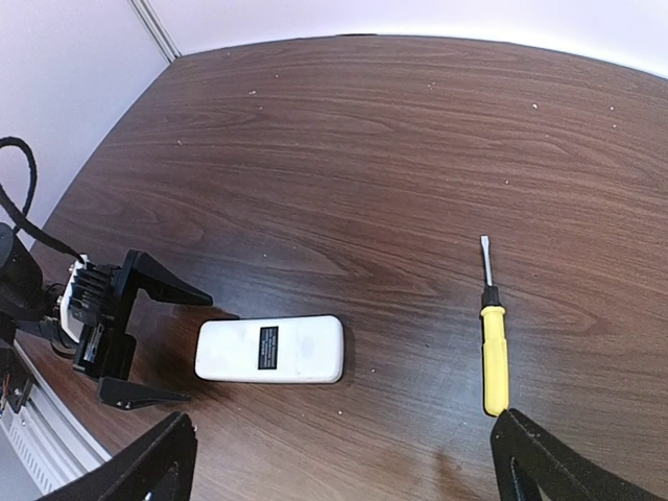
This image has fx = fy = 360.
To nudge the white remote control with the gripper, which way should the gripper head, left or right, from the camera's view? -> Left
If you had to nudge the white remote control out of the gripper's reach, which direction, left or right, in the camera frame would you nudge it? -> Left
